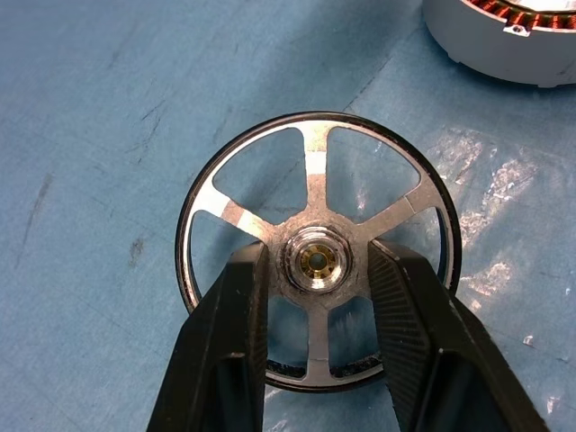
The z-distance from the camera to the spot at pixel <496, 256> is 0.12 m.
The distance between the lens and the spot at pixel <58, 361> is 0.15 m.
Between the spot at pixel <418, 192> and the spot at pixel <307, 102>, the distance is 0.07 m.
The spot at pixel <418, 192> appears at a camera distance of 0.13 m.
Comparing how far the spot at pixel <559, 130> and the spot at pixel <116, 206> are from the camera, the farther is the spot at pixel <116, 206>.
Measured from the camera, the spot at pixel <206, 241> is 0.15 m away.
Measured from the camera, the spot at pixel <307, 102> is 0.16 m away.
